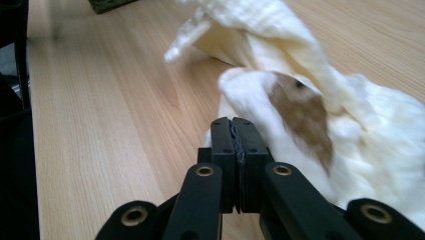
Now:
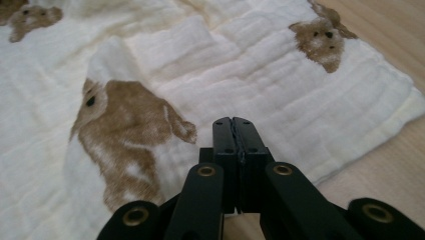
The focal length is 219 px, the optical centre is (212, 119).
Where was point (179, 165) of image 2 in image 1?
hidden
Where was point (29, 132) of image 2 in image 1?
hidden
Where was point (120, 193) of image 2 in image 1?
hidden
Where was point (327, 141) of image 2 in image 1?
out of view
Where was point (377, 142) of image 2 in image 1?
out of view
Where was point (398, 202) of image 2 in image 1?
out of view
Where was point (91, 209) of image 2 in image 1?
hidden
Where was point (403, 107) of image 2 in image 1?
out of view
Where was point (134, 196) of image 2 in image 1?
hidden
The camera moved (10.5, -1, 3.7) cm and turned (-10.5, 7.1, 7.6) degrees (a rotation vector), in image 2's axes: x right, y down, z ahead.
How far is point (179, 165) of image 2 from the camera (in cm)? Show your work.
Match in image 1: hidden, so can't triangulate
Depth by eye ≈ 9.1 cm
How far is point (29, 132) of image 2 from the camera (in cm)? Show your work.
Match in image 1: hidden, so can't triangulate
Depth by eye ≈ 12.3 cm
